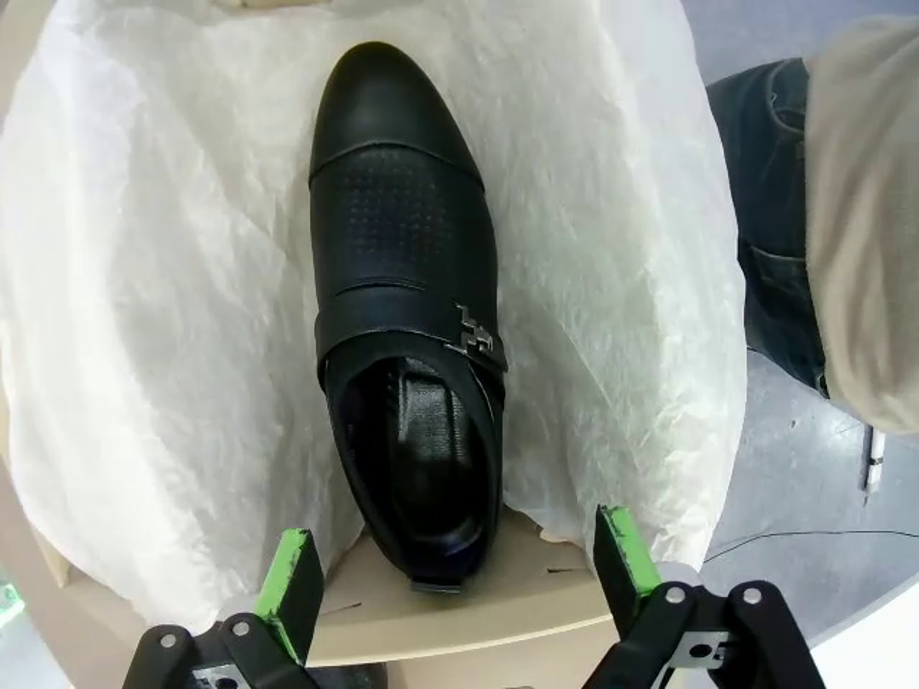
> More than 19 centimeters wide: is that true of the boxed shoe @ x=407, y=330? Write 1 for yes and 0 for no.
0
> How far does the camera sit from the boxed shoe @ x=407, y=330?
20.4 centimeters.
